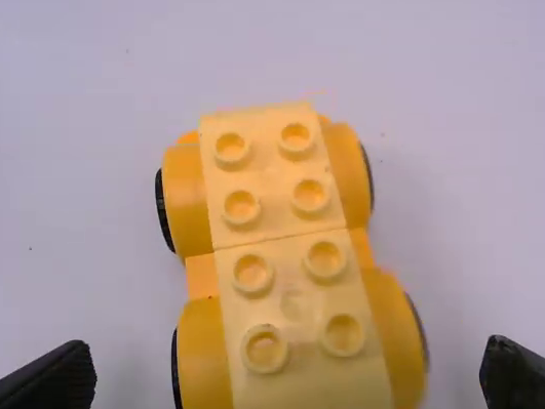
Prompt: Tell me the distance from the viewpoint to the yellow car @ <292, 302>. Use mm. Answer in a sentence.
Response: The camera is separated from the yellow car @ <292, 302> by 85 mm.

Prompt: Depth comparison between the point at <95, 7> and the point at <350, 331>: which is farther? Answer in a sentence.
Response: Between the point at <95, 7> and the point at <350, 331>, the one lying at greater depth is the point at <95, 7>.

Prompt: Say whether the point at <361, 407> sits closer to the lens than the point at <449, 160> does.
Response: yes

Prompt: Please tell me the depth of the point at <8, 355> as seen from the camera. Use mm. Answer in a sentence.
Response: Along the camera's viewing axis, the point at <8, 355> is 119 mm out.

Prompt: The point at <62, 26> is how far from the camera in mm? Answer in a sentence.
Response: The point at <62, 26> appears at a camera distance of 178 mm.

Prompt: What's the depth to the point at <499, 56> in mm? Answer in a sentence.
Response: Judging by eye, the point at <499, 56> is 167 mm from the camera.

